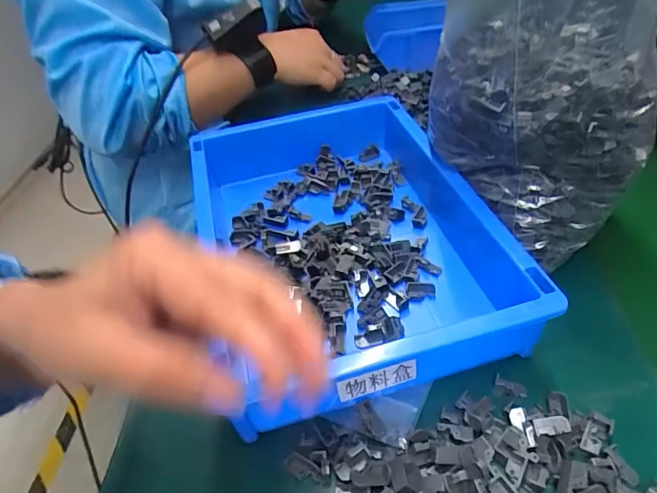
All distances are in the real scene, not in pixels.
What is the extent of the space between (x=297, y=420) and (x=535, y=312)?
0.521ft

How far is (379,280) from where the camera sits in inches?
14.07

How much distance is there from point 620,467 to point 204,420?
0.250m

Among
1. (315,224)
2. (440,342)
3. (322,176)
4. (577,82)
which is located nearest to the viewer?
(440,342)

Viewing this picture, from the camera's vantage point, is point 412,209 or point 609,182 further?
point 412,209

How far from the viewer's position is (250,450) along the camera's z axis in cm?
28.2

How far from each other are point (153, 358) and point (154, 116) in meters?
0.443

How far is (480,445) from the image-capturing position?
0.258 metres

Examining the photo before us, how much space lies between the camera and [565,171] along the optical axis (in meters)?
0.322

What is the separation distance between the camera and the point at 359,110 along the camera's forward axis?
1.555ft

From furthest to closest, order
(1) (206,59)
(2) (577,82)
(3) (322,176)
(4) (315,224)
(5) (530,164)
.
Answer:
(1) (206,59), (3) (322,176), (4) (315,224), (5) (530,164), (2) (577,82)

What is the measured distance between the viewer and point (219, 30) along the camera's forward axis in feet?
1.831

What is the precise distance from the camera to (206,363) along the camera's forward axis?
0.175m

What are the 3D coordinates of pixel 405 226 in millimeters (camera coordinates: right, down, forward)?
(70, -18, 409)

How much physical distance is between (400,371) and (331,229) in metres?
0.163

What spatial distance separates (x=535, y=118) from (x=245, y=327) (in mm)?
230

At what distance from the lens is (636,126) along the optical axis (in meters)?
0.303

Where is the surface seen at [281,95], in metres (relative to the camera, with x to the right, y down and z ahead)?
(-0.060, -0.196, 0.616)

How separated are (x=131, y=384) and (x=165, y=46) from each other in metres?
0.482

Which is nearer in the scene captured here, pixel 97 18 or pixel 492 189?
pixel 492 189

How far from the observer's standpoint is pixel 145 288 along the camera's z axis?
175 millimetres

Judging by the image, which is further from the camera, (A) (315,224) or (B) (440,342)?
(A) (315,224)

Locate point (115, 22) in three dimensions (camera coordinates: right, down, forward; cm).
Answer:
(-22.1, -23.3, 50.8)
